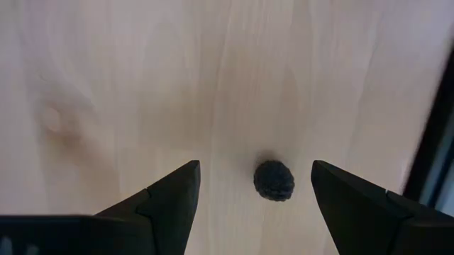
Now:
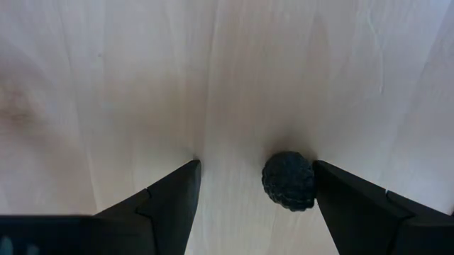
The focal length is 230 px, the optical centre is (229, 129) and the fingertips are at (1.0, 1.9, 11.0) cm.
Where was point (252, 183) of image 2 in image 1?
[247, 185]
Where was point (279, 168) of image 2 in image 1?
[266, 172]
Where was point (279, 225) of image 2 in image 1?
[268, 220]
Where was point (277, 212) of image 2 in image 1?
[266, 207]
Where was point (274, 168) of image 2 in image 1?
[262, 172]
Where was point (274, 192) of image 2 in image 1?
[262, 189]
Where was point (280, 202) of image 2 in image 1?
[267, 197]
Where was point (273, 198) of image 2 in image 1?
[262, 194]
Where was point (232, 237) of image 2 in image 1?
[231, 232]
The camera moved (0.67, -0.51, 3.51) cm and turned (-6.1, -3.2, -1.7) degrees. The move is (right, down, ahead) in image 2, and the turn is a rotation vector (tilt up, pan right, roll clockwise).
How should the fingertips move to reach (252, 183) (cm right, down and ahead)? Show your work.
Match in image 1: (247, 185)
Lens distortion: small
Without the rotation = (247, 185) rotated by (6.1, 3.2, 1.7) degrees = (258, 161)
Disparity in y = 161 - 183 = -22 px
Pixels from centre = 161 - 129 = 32 px
Depth = (focal length × move down - pixels from centre × move ahead) / disparity = (230 × (-0.51) - 32 × 3.51) / (-22) = (-117.3 - 112.32) / (-22) = -229.62 / (-22) = 10.4 cm
Right of the camera = (x - centre x) × depth / focal length = (252 - 229) × 10.4 / 230 = 1.0 cm
Down from the camera = (y - centre y) × depth / focal length = (183 - 129) × 10.4 / 230 = 2.4 cm
Offset = (right, down, depth) - fingertips = (1.0, 2.4, 10.4) - (1.0, 1.9, 11.0) = (0.0, 0.5, -0.6) cm
Between the fingers? yes
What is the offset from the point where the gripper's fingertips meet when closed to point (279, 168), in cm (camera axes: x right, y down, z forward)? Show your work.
Match in image 1: (266, 172)
Lens distortion: small
Without the rotation = (266, 172) rotated by (6.1, 3.2, 1.7) degrees = (278, 149)
Disparity in y = 149 - 168 = -19 px
Pixels from centre = 149 - 129 = 20 px
Depth = (focal length × move down - pixels from centre × move ahead) / disparity = (230 × (-0.51) - 20 × 3.51) / (-19) = (-117.3 - 70.2) / (-19) = -187.5 / (-19) = 9.9 cm
Right of the camera = (x - centre x) × depth / focal length = (279 - 229) × 9.9 / 230 = 2.2 cm
Down from the camera = (y - centre y) × depth / focal length = (168 - 129) × 9.9 / 230 = 1.7 cm
Offset = (right, down, depth) - fingertips = (2.2, 1.7, 9.9) - (1.0, 1.9, 11.0) = (1.2, -0.2, -1.1) cm
Between the fingers? yes
